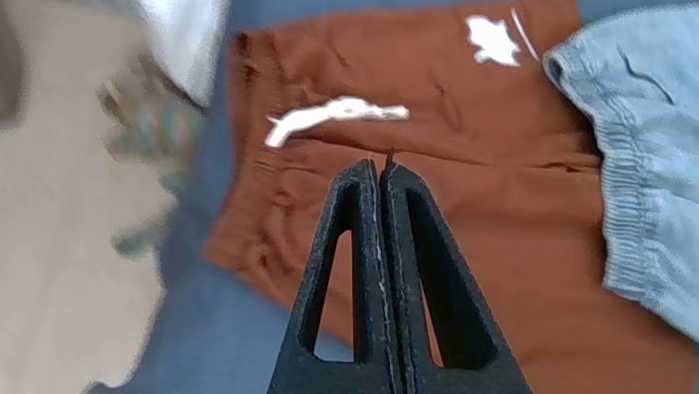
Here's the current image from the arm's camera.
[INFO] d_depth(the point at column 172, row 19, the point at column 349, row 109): 51 cm
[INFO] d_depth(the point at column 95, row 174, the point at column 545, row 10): 51 cm
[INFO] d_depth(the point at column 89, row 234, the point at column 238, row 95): 55 cm
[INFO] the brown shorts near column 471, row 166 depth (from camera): 58 cm
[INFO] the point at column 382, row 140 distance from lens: 57 cm
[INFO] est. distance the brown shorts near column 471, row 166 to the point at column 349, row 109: 13 cm
